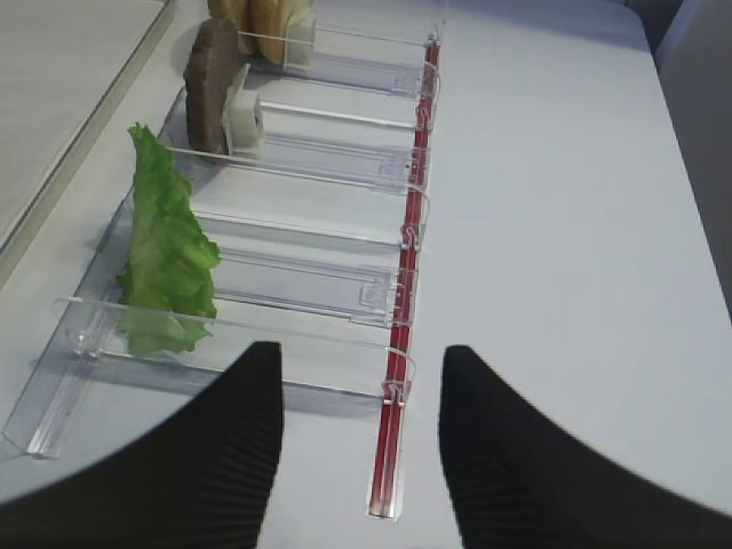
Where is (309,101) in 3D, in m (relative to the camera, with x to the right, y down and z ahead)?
(-0.047, -0.123, 0.440)

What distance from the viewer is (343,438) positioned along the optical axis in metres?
0.286

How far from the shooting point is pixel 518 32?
1.698ft

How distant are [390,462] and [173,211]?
161mm

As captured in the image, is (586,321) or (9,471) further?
(586,321)

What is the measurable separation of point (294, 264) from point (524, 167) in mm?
189

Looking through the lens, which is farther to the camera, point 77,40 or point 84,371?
point 77,40

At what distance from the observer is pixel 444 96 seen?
0.455 meters

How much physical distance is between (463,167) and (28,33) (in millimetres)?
367

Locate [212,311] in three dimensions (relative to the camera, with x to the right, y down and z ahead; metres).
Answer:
(-0.076, 0.026, 0.271)

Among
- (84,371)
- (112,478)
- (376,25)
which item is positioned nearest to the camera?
(112,478)

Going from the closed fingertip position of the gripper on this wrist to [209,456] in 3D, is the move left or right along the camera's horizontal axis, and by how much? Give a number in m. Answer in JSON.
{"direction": "left", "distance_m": 0.020}

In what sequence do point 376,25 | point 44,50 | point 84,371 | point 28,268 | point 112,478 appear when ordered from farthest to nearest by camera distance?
1. point 376,25
2. point 44,50
3. point 28,268
4. point 84,371
5. point 112,478

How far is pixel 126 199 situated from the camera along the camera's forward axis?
0.366 metres

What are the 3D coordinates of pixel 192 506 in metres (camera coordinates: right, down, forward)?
(-0.019, 0.027, 0.060)

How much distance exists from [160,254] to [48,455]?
0.111m

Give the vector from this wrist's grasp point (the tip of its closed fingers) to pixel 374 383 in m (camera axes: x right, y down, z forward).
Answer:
(0.003, 0.044, 0.182)

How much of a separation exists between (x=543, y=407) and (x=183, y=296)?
197 millimetres

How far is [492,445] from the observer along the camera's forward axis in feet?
0.276

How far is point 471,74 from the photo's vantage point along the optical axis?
0.476 meters

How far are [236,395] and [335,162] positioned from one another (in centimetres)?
32.4

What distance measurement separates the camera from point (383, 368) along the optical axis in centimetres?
31.0

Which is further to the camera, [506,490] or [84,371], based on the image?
[84,371]

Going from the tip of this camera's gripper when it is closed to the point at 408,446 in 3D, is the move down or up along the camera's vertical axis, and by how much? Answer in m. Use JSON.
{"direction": "down", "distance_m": 0.072}

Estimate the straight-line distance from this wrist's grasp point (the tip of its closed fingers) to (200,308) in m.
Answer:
0.168

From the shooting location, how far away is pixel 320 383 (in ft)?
0.991

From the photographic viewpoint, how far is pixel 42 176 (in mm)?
368
